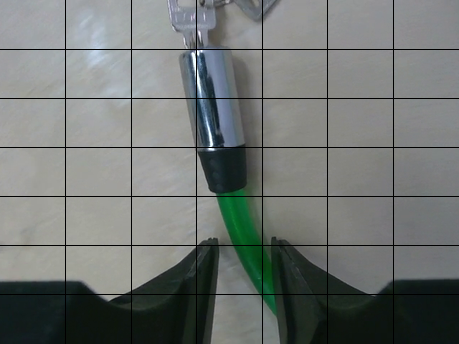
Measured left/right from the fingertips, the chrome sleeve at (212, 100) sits 0.01 meters to the left.
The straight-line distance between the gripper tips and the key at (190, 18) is 0.10 meters.
